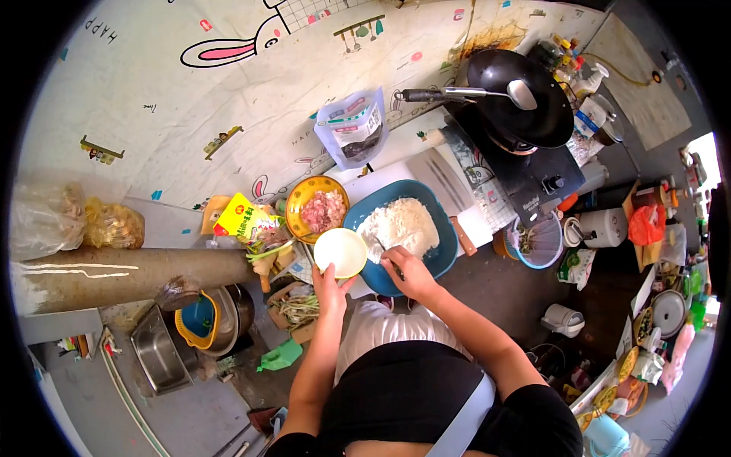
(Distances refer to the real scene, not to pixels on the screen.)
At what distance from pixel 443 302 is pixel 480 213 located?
1.136ft

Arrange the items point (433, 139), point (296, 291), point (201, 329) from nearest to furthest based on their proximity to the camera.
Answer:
point (433, 139), point (201, 329), point (296, 291)

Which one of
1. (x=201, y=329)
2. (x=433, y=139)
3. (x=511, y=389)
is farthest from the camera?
(x=201, y=329)

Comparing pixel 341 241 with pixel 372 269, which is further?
pixel 372 269

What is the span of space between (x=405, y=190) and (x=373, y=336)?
14.56 inches

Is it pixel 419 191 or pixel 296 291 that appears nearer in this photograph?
pixel 419 191

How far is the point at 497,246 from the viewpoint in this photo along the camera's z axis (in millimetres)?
1160

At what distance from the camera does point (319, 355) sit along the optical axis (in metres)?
0.38

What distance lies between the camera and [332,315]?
420 millimetres

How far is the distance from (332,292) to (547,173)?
0.68m

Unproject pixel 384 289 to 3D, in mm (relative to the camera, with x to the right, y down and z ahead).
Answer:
(40, 121, 590)

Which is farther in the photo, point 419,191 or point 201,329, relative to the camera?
point 201,329

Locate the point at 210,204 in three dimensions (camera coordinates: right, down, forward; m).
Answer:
(-0.397, -0.093, 0.487)

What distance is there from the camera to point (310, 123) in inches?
18.07

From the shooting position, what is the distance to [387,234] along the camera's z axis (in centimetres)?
62.3

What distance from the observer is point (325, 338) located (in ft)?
1.30

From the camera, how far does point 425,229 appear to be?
2.058 feet

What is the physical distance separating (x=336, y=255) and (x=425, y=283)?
0.640 feet

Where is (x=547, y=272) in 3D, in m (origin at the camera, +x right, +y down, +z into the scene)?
(1.114, 0.192, 1.150)

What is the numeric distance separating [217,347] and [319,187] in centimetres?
90.2

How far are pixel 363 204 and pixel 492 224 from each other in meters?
0.38

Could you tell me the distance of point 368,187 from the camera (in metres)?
0.65

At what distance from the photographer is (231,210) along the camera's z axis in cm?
49.3
